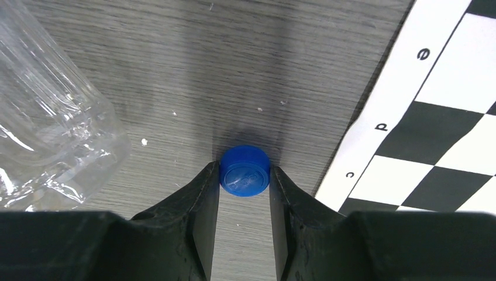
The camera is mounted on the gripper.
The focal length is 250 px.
Say right or left: where is the chessboard located at (414, 164) relative to the gripper jaws in the photo?

Right.

Is the small round blue plastic cap located at (245, 162) found to the left or right of the chessboard located at (414, 164) in this wrist-cam image?

Left.

